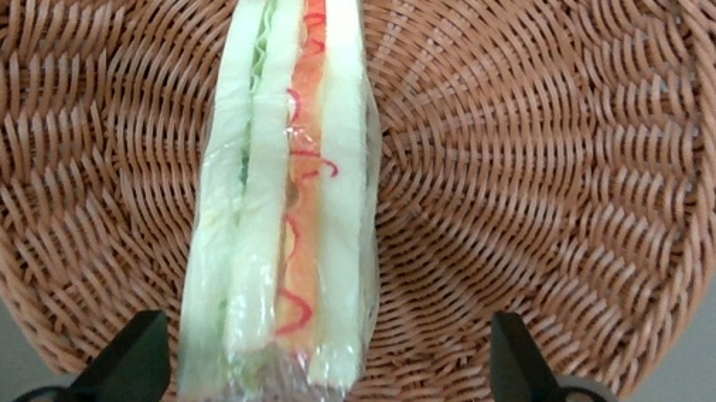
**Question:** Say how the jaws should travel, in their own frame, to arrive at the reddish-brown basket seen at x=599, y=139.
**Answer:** right: 4.4 inches, up: 1.6 inches, forward: 3.3 inches

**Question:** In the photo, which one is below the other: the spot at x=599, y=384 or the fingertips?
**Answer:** the spot at x=599, y=384

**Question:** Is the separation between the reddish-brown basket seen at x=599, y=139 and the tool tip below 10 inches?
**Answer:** yes

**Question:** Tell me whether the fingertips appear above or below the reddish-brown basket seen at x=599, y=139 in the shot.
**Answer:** below

